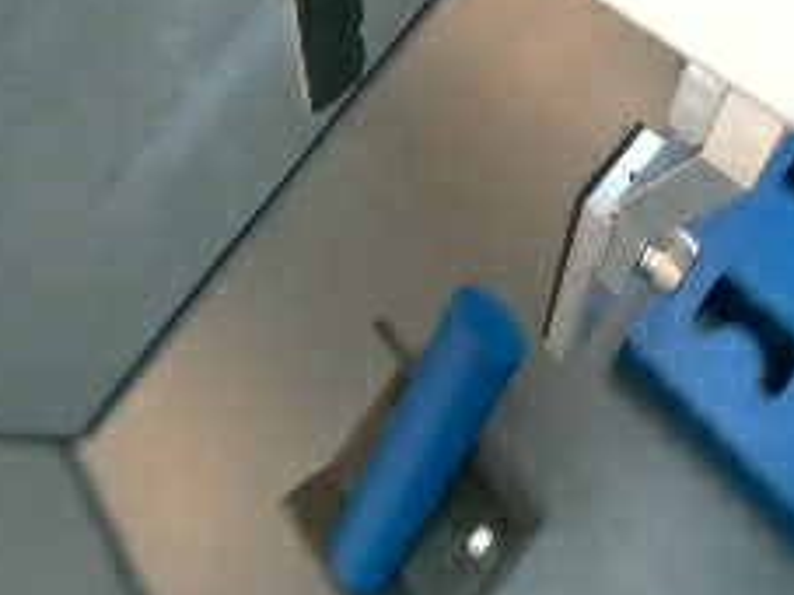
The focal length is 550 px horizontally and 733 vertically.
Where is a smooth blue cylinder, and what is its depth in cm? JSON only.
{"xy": [477, 344], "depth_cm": 24.3}
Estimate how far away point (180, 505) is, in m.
0.390
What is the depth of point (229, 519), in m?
0.380
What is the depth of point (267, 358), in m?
0.402
